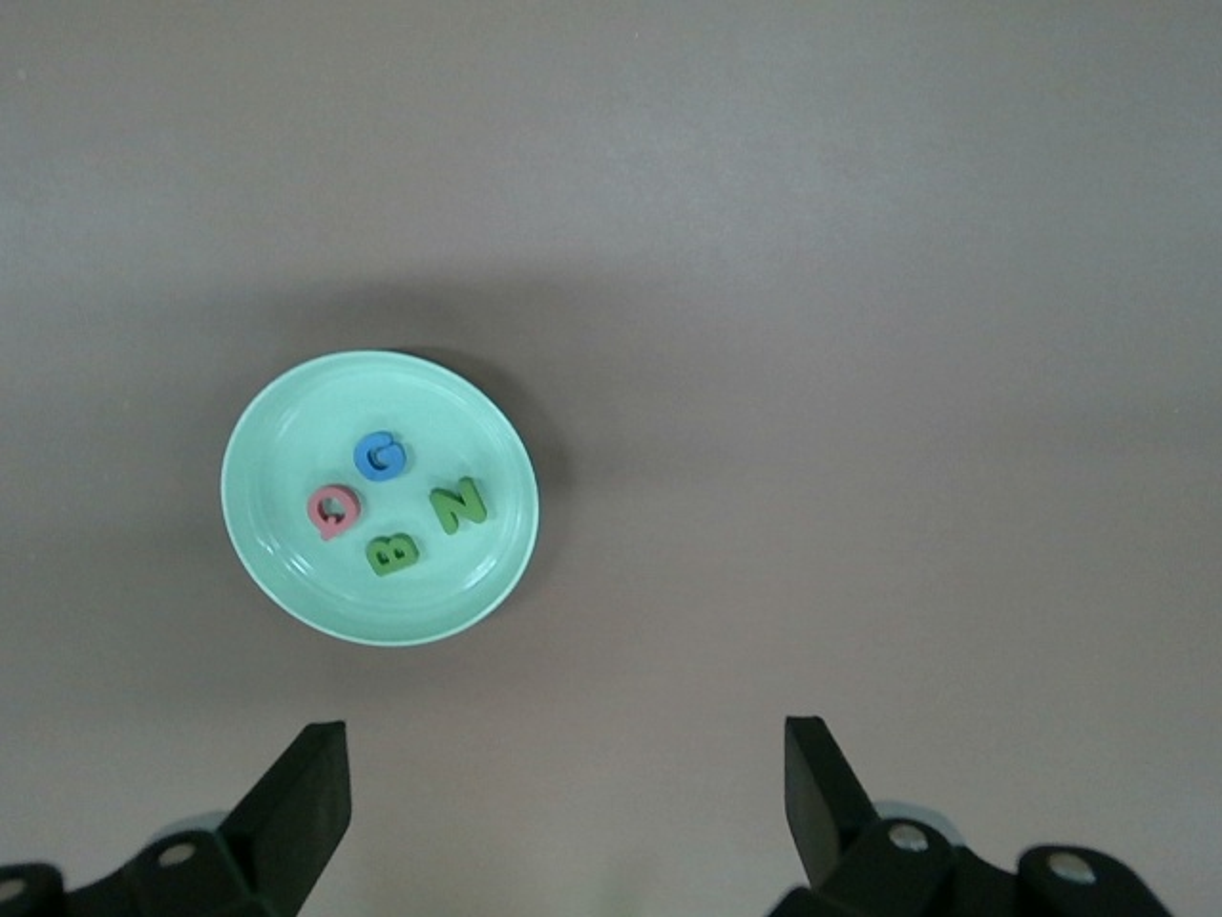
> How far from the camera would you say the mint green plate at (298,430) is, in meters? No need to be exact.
0.47 m
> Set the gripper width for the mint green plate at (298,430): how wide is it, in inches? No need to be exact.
8 in
